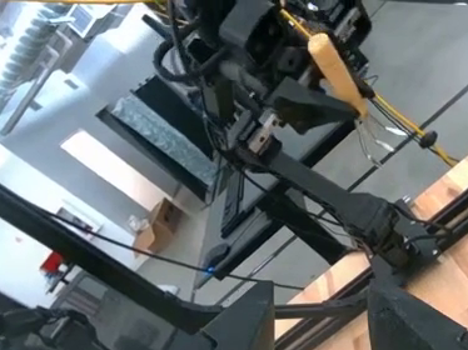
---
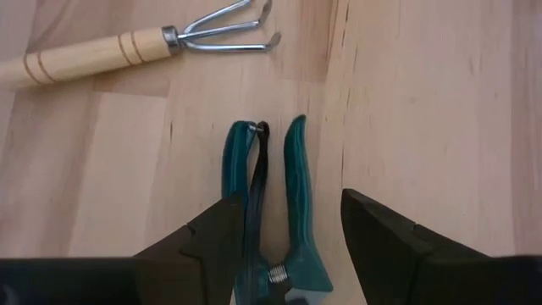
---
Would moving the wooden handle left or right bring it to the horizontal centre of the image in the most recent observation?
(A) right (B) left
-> (A) right
